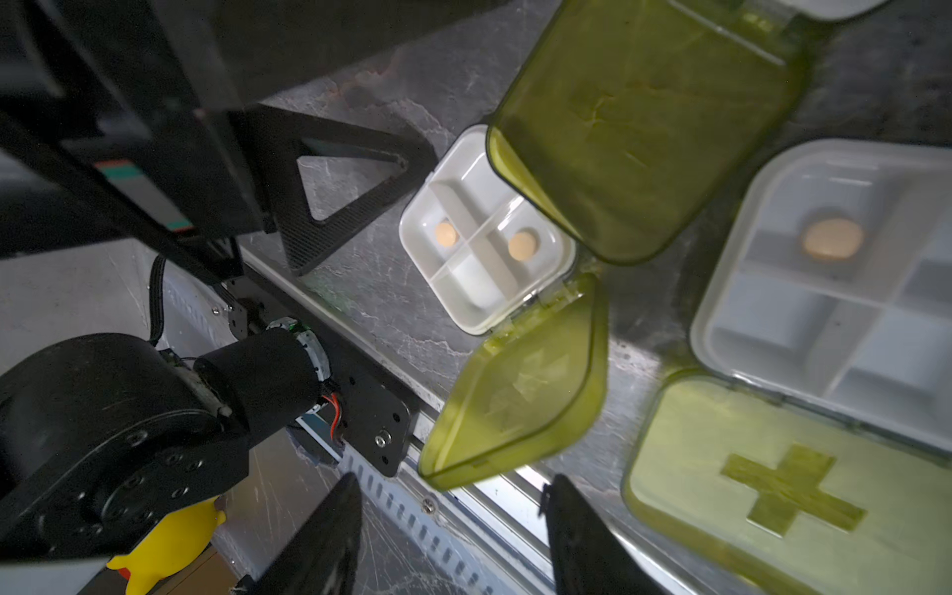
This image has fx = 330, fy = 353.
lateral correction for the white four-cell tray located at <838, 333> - right
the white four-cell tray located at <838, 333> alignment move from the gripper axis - right by 10.4 centimetres, then up by 3.9 centimetres
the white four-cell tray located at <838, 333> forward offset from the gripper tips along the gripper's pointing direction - 1.6 centimetres
